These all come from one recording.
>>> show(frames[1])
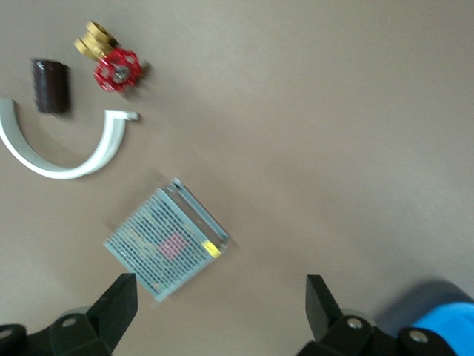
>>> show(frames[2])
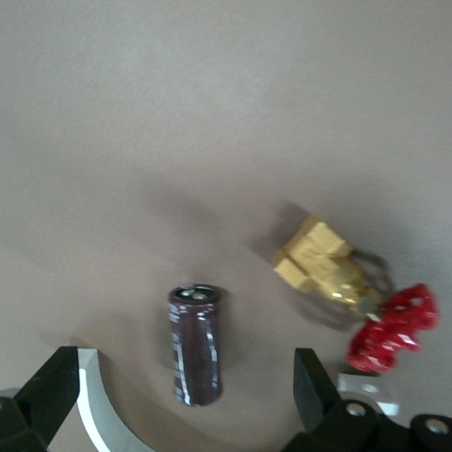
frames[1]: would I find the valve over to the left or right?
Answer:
left
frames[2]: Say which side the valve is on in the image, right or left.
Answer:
right
